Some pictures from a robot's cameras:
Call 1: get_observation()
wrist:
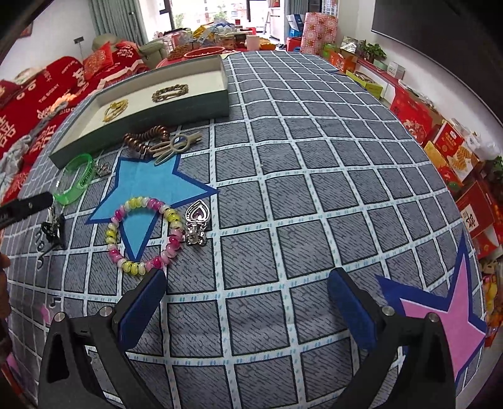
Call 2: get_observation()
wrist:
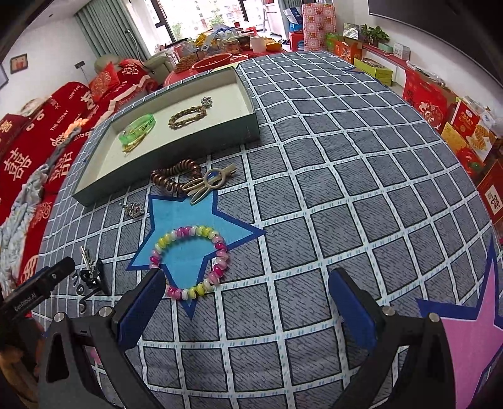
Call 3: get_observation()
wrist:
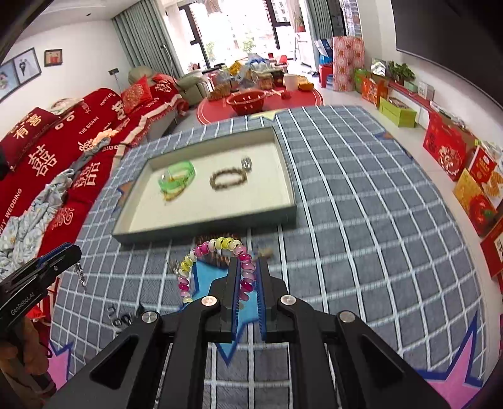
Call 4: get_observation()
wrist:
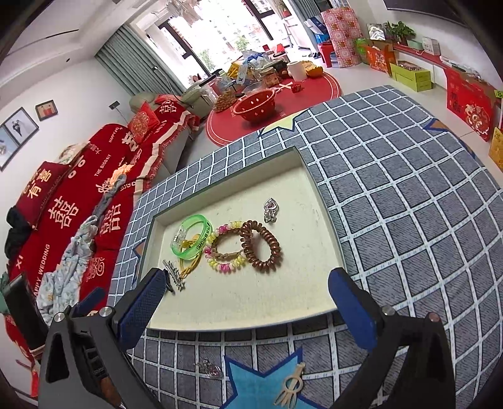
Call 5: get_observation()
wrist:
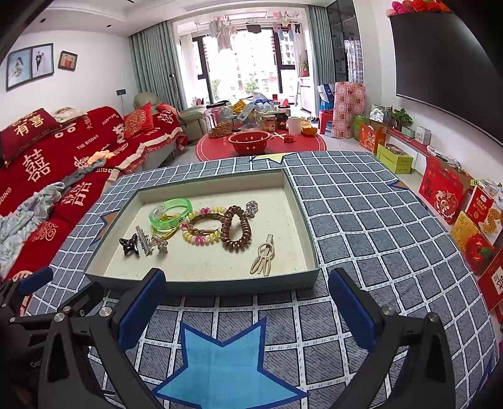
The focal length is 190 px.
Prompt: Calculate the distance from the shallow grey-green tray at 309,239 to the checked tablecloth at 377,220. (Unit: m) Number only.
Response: 0.14

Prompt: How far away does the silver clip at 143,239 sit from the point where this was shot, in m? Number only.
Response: 0.26

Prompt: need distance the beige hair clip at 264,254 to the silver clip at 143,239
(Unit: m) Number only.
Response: 0.18

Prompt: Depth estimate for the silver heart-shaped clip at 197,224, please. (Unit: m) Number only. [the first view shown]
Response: 0.13

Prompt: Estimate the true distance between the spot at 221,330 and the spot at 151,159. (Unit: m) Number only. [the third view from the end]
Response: 0.43

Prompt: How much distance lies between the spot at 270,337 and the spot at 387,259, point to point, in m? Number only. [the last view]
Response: 0.17

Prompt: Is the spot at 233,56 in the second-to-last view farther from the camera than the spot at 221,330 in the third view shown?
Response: yes

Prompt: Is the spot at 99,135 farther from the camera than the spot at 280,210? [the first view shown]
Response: yes

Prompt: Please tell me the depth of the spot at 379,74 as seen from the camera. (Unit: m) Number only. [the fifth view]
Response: 1.56

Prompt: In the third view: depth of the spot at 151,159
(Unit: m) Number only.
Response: 0.39

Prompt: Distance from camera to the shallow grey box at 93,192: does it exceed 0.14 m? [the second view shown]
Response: yes

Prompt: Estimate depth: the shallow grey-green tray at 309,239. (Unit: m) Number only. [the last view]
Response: 0.20

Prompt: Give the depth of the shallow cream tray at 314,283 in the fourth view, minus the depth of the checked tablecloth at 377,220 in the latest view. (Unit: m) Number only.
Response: -0.07

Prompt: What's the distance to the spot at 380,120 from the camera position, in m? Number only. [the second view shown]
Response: 0.18

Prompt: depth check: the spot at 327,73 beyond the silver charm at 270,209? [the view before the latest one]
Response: yes

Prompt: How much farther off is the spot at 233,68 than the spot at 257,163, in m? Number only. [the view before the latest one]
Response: 0.93

